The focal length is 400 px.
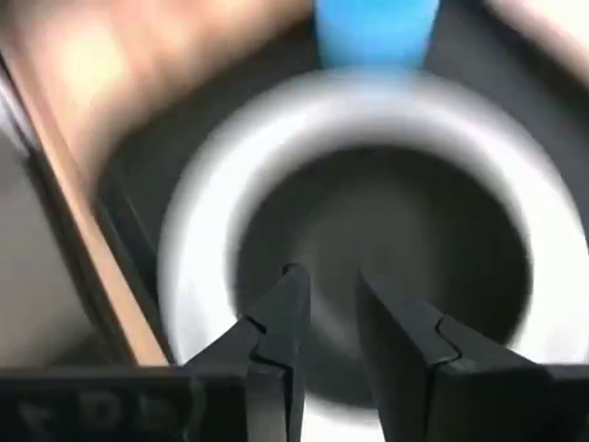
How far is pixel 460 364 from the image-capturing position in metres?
0.06

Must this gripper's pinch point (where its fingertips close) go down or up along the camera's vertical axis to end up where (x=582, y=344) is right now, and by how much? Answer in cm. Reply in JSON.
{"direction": "down", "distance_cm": 5.4}

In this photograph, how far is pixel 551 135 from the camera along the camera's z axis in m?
0.29

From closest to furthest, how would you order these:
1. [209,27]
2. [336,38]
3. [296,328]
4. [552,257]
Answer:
1. [296,328]
2. [552,257]
3. [336,38]
4. [209,27]

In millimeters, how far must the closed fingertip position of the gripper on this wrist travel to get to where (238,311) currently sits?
182

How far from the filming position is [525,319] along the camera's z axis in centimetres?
24.9

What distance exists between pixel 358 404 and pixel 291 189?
0.510 ft

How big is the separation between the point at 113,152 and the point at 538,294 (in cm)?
33.5

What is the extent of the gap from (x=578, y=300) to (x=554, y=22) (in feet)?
0.75

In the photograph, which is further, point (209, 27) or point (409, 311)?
point (209, 27)

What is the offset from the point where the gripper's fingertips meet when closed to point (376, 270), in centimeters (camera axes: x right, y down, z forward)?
(4.4, 1.6, 17.1)

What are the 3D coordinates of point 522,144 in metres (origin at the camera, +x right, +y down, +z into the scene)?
(0.169, -0.057, 0.290)

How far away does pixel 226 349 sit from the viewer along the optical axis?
0.06 meters

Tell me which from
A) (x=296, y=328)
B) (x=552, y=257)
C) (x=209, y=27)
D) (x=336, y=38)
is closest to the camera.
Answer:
(x=296, y=328)

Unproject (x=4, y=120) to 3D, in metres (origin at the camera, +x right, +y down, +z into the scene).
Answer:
(-0.258, -0.089, 0.359)

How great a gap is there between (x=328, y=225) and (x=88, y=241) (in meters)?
0.19

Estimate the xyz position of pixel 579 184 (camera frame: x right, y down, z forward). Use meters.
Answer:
(0.203, -0.026, 0.277)

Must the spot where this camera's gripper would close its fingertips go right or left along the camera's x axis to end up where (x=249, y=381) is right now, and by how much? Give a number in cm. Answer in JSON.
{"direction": "left", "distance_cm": 1.7}

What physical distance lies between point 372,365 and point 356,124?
0.24 metres

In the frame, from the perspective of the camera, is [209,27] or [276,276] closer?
[276,276]

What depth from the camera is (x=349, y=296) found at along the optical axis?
0.908ft

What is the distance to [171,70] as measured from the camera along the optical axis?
0.35 m

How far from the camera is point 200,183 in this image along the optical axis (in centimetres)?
31.1

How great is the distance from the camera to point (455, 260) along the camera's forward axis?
273 mm

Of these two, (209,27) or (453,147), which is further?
(209,27)

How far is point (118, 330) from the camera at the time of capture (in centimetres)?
29.3

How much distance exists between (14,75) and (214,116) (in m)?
0.21
